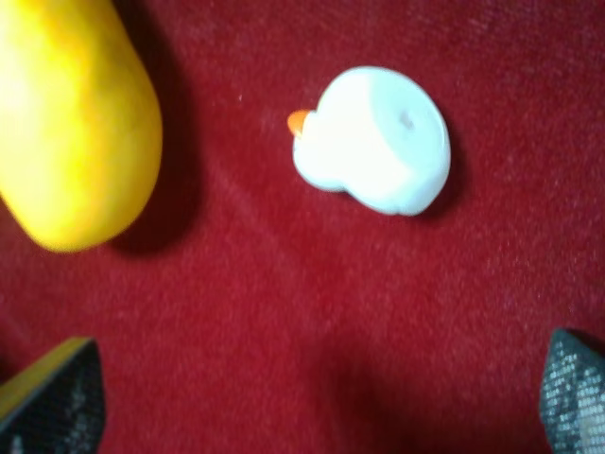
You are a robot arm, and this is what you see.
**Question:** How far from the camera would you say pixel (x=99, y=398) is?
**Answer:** 10.7 centimetres

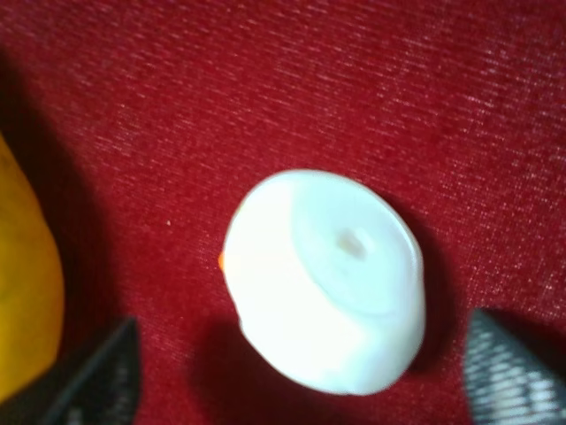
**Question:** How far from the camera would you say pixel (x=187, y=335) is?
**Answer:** 14.3 centimetres

